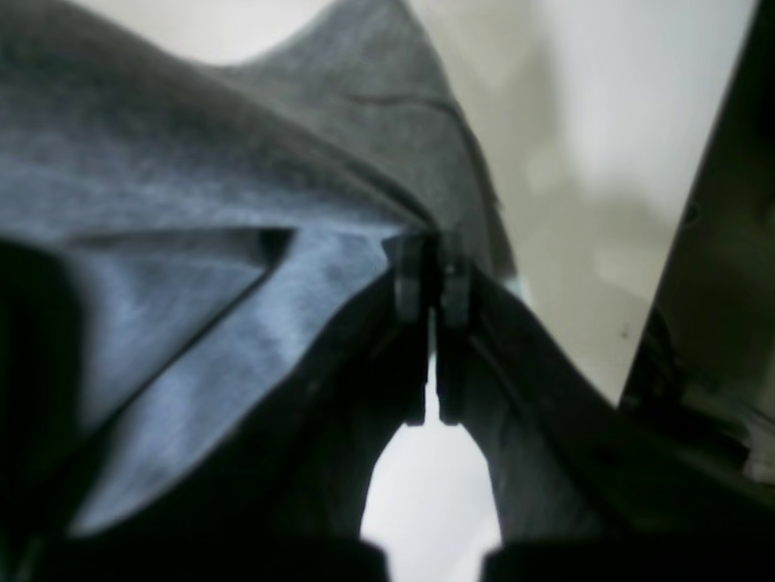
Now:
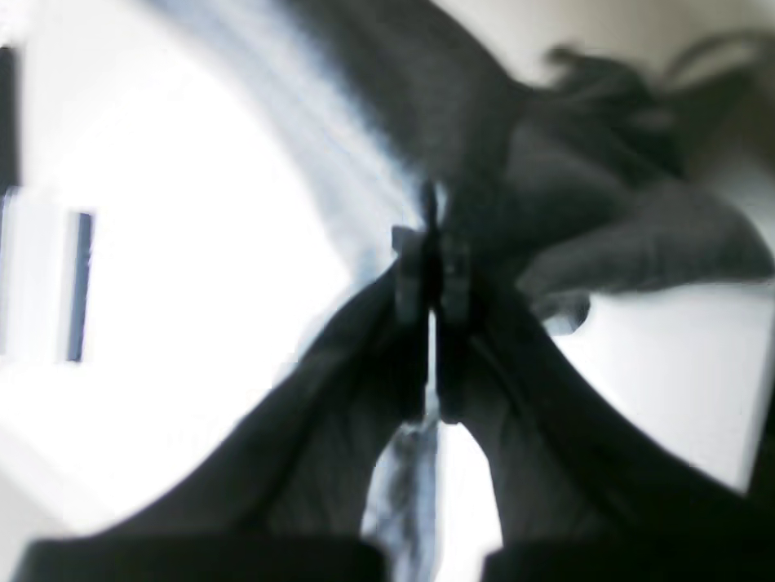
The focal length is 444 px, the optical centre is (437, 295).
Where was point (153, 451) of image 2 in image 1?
out of view
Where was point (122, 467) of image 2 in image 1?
out of view
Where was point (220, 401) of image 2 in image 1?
out of view
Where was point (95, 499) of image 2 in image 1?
out of view
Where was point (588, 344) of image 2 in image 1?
out of view
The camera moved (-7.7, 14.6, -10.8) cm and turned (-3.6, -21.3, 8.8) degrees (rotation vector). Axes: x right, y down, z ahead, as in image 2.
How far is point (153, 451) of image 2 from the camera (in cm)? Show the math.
Match in image 1: out of view, so can't triangulate
Depth by eye ~ 48.0 cm
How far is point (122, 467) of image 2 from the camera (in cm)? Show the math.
Match in image 1: out of view, so can't triangulate
Depth by eye ~ 50.7 cm
